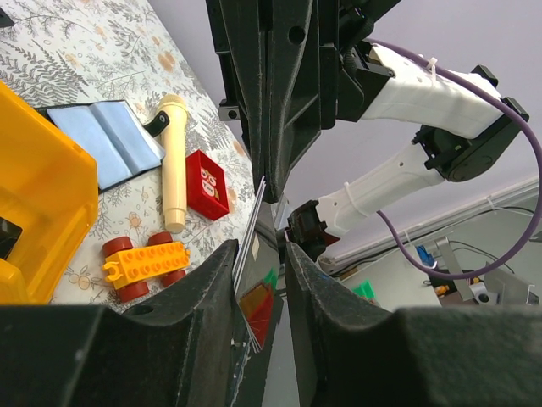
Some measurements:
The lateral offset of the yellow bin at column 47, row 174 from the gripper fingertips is 172 millimetres to the left.
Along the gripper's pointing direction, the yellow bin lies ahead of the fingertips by 106 millimetres.
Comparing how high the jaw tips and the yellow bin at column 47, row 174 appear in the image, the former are lower.
